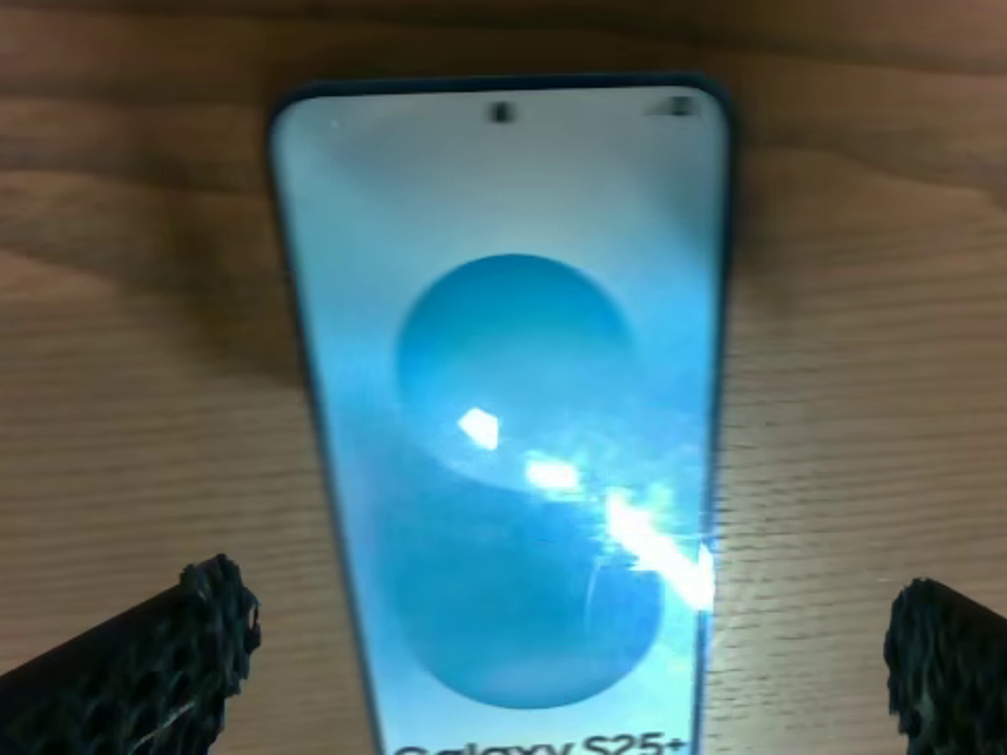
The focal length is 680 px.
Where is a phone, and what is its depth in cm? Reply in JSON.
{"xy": [502, 206], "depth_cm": 11.2}
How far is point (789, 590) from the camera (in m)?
0.156
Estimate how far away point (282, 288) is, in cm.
12.2
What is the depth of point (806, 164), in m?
0.121
